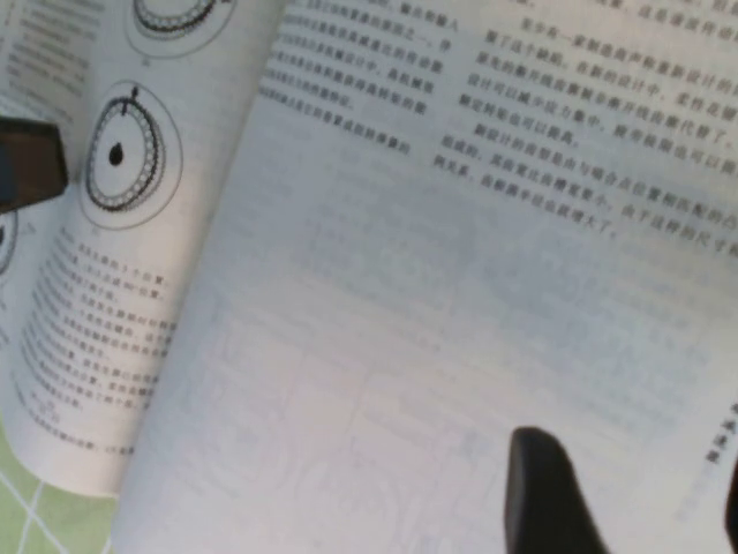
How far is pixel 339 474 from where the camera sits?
187 millimetres

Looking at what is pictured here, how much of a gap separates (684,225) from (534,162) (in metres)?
0.036

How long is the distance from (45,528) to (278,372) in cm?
17.0

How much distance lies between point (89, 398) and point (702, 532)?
19.3 centimetres

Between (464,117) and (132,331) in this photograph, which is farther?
(132,331)

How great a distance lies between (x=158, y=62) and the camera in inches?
9.07

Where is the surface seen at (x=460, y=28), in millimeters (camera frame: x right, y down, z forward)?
(23, -65, 174)

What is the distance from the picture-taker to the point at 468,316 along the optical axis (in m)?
0.172

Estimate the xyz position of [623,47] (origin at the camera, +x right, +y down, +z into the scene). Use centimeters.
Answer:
(5.8, -5.5, 15.8)

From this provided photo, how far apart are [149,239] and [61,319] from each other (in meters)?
0.045

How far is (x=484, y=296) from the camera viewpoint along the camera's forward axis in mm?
170

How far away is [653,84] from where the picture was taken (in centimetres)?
15.5

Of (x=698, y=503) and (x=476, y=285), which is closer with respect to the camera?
(x=698, y=503)

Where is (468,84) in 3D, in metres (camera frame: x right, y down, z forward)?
(0.025, -0.051, 0.173)

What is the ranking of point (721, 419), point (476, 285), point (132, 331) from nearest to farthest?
point (721, 419) → point (476, 285) → point (132, 331)

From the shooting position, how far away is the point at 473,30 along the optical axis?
0.173m

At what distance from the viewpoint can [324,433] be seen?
18.9cm

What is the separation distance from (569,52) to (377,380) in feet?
0.301

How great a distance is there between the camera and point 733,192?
147 millimetres

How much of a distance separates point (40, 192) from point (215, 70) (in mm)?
72

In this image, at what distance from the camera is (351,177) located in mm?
186

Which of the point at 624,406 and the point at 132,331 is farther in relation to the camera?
the point at 132,331

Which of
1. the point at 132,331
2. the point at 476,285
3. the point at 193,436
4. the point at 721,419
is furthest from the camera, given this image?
the point at 132,331
